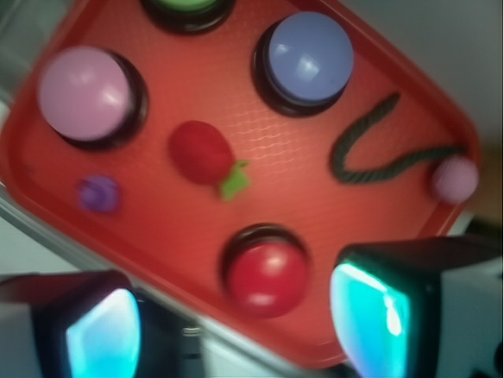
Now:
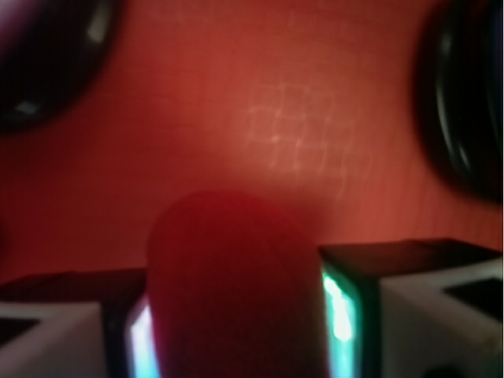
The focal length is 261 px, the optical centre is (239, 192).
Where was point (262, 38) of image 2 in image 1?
[194, 84]
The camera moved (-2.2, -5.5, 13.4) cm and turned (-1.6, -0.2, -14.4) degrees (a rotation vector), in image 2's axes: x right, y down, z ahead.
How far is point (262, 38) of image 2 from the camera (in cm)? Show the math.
Same point in image 1: (194, 84)
Lens distortion: small
Without the rotation = (194, 84) rotated by (1.6, 0.2, 14.4) degrees = (224, 68)
Shift in x = 224 − 262 = -38 px
Pixels from centre = 224 − 239 = -15 px
Depth = (focal length × move right − pixels from centre × move ahead) / shift = (261 × (-2.2) − (-15) × 13.4) / (-38) = (-574.2 − (-201)) / (-38) = -373.2 / (-38) = 9.8 cm
